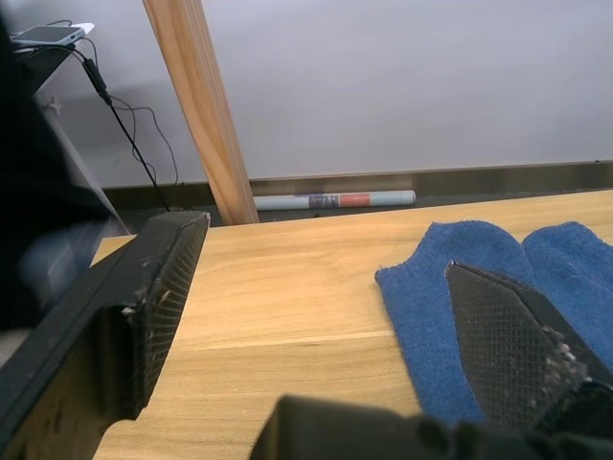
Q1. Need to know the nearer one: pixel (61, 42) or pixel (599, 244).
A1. pixel (599, 244)

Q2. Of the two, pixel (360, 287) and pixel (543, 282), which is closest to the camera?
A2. pixel (543, 282)

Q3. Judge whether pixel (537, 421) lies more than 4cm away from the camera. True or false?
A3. true

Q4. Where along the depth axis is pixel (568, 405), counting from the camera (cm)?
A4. 6.0cm

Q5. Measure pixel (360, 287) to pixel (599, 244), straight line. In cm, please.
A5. 15.4cm

